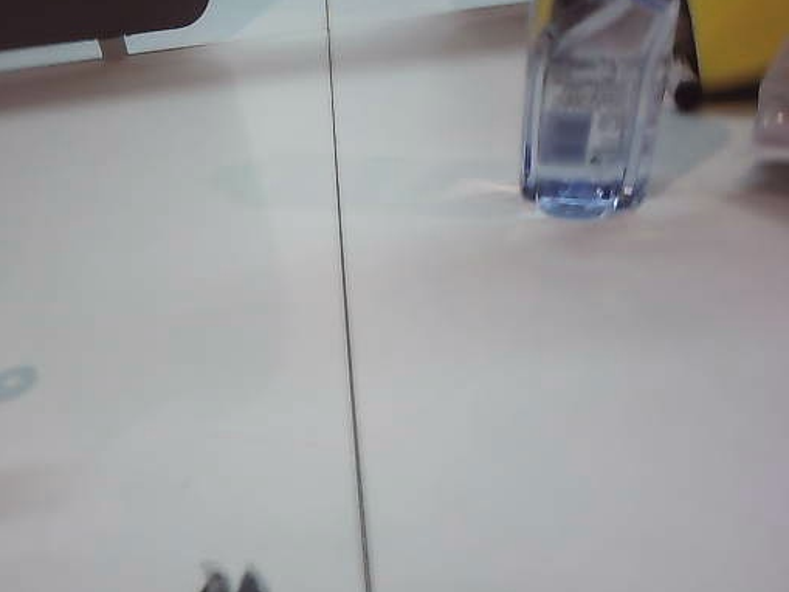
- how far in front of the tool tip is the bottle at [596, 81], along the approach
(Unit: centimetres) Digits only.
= 27.1
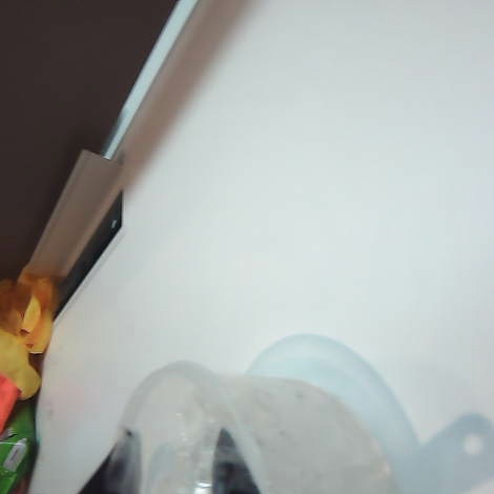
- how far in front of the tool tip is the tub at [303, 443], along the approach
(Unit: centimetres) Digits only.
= 6.5
